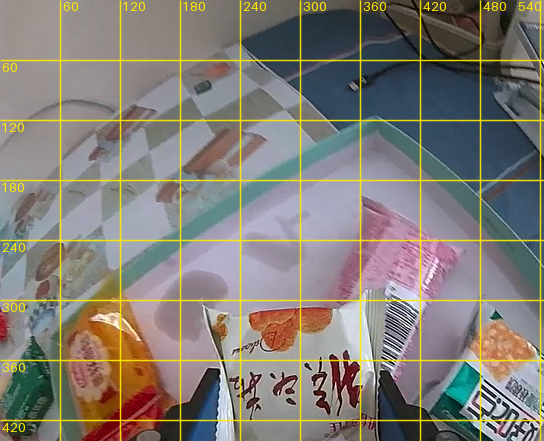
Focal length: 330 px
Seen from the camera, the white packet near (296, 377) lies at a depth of 0.100 m.
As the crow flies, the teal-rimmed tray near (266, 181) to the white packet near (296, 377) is 0.138 m.
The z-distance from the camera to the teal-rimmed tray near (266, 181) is 0.214 m.
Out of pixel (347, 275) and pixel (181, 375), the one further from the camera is pixel (181, 375).
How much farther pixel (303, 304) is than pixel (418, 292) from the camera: 0.049 m.
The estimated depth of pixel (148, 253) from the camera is 0.203 m.
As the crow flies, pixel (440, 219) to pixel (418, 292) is 0.075 m.
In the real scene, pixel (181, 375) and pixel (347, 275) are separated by 0.118 m, point to point.
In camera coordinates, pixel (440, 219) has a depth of 0.186 m.
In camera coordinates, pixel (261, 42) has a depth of 0.405 m.
